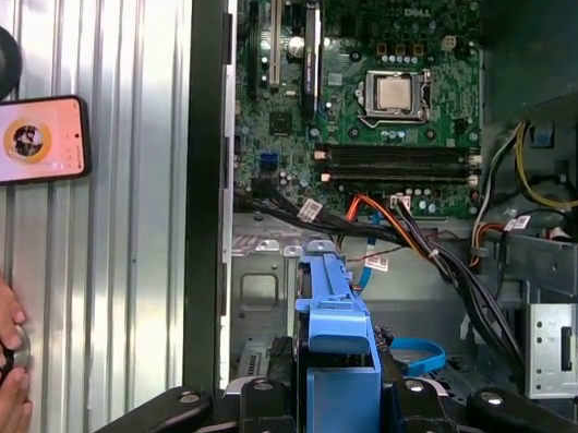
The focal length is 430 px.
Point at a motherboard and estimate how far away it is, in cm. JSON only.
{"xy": [360, 77], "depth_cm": 42.1}
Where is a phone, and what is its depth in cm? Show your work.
Pixel: (33, 140)
Edges: (17, 102), (25, 182)
Size in the image = √((25 - 17)² + (182 - 102)²) = 80 px
Real size ≈ 7.7 cm
Distance from the camera = focal length · real size / size in the image = 430 · 7.7 / 80 = 41.4 cm
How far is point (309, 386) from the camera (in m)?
0.12
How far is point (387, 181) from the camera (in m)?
0.41
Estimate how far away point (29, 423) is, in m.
0.41
